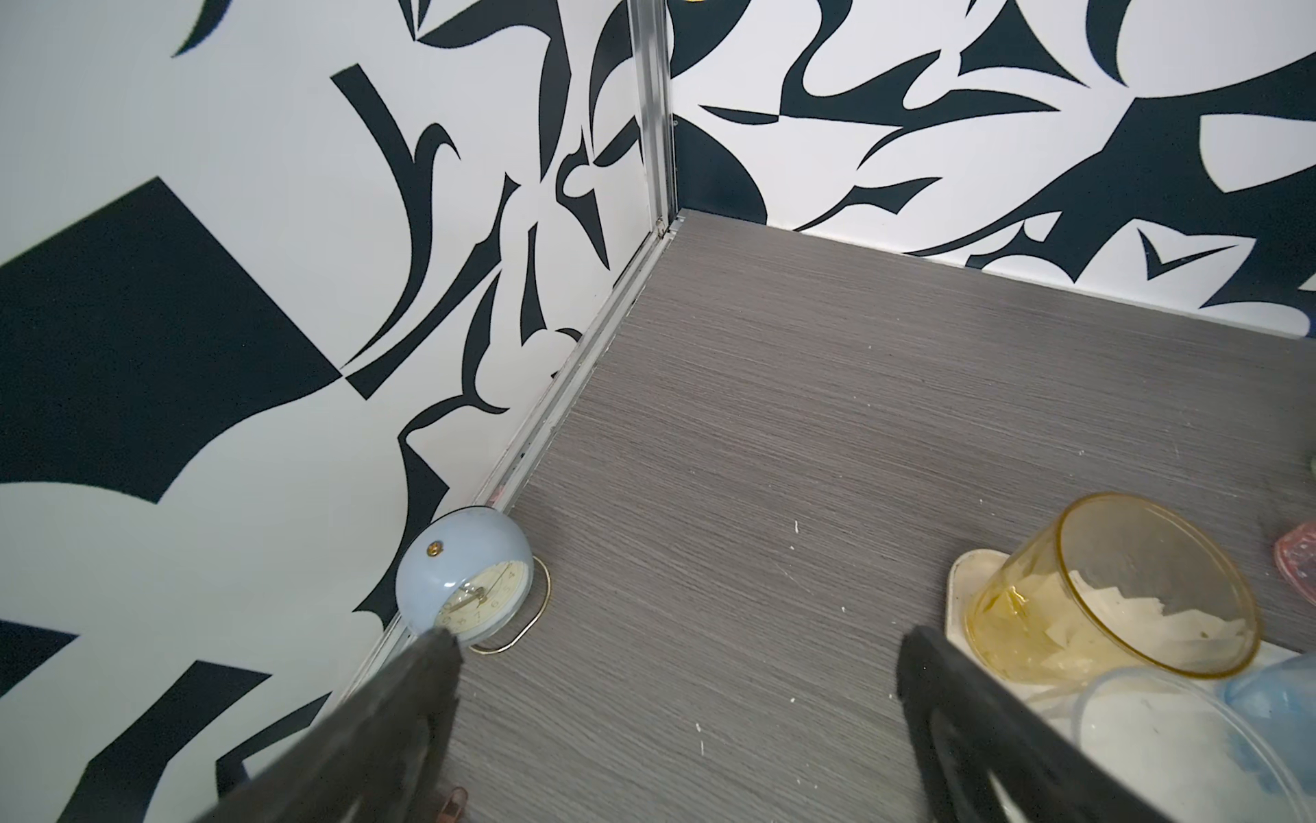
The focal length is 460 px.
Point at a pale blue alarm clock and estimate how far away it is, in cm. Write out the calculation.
Pixel: (463, 570)
Edge pixels: (420, 533), (507, 620)
Size in pixels = √((507 − 420)² + (620 − 533)²) = 123 px
Real size ≈ 8.5 cm
Depth = focal length × real size ÷ size in pixels = 460 × 8.5 ÷ 123 = 31.8 cm
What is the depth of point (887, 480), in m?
0.405
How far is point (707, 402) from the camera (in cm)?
46.5
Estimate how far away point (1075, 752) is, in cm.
6.6
